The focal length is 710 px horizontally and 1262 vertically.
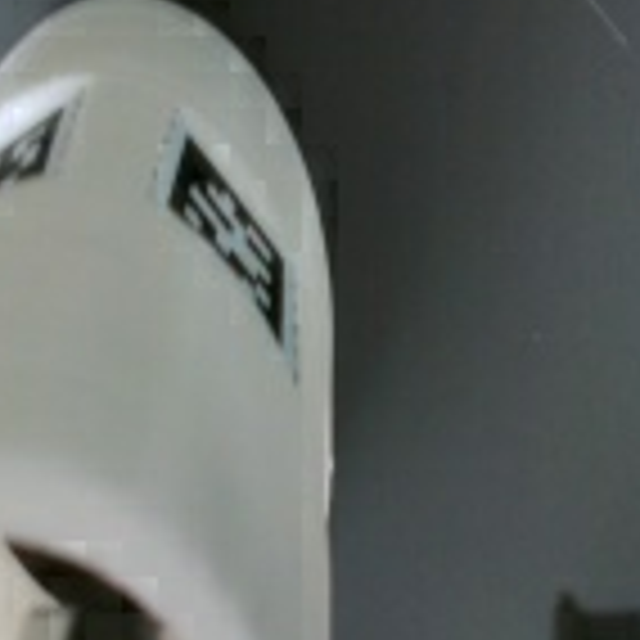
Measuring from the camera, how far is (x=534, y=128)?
0.163m

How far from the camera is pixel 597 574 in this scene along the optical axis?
18.5 cm

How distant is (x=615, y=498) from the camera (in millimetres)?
182

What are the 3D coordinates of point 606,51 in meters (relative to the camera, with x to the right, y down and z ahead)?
(0.065, -0.034, 0.162)

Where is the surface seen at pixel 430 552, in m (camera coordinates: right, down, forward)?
(0.028, 0.033, 0.179)

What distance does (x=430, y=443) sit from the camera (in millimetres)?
174

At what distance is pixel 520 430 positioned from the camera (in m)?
0.176

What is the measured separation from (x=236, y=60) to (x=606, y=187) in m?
0.089

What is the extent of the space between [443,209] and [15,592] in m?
0.104

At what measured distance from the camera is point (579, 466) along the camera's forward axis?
180 mm

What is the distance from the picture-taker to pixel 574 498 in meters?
0.181

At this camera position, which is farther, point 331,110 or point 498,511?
point 498,511

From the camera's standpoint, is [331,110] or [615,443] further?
[615,443]

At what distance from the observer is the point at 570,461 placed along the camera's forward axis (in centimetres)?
17.9

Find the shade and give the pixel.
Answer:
[114, 326]

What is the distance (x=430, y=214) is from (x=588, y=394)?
0.049 metres

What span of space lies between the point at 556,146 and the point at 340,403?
0.060 m
